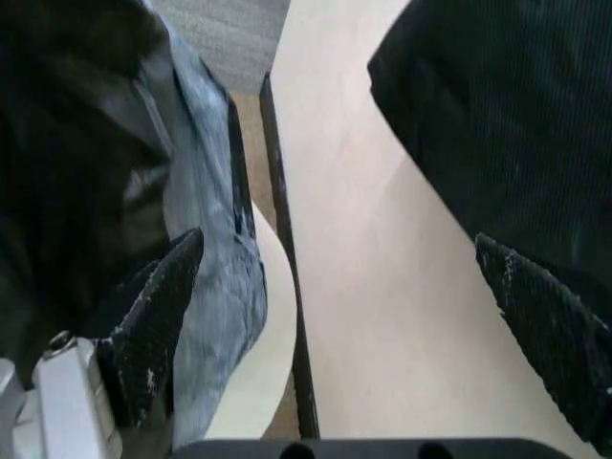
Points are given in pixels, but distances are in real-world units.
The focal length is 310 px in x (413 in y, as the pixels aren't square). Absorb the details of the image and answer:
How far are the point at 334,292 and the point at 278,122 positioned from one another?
353 millimetres

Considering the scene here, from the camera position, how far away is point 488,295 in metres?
0.228

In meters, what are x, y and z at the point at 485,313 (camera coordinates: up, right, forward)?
(-0.046, 0.135, 0.228)

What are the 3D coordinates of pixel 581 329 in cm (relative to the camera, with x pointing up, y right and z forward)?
(-1.8, 6.6, 7.3)

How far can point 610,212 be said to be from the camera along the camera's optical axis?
0.115m

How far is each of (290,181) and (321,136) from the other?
5.08 inches

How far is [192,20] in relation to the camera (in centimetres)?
79.1

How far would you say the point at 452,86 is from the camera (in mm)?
138

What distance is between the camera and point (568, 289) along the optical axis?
7.9cm

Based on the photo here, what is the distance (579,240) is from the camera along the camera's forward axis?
0.122 meters

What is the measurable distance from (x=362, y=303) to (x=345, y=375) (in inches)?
3.08

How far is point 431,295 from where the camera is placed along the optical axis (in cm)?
27.2

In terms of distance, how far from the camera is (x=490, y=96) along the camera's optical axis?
13.0 cm

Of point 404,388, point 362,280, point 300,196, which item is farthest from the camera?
point 300,196

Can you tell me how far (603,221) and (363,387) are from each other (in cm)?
28.0

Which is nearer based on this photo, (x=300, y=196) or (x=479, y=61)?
(x=479, y=61)

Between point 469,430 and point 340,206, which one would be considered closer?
point 469,430
